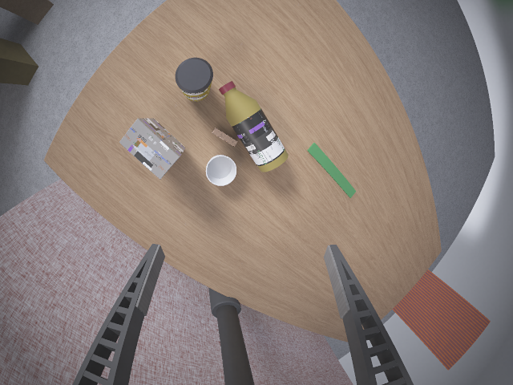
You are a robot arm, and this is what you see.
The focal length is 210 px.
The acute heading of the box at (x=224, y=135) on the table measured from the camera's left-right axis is 34°.
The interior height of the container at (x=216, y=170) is 32 mm.
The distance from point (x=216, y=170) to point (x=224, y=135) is 75 mm.
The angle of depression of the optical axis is 66°.
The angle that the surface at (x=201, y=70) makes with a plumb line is 90°.
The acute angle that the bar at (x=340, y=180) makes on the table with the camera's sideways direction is 42°.
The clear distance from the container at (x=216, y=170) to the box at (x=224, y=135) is 24 mm.
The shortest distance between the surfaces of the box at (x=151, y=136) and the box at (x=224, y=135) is 60 mm.
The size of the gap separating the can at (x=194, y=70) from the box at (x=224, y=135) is 61 mm.
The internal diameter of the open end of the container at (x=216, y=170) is 57 mm.
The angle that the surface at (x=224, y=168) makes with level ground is 0°.
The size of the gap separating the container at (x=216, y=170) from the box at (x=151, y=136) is 52 mm.
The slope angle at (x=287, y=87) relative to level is 0°.
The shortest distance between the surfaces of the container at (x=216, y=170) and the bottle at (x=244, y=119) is 34 mm.
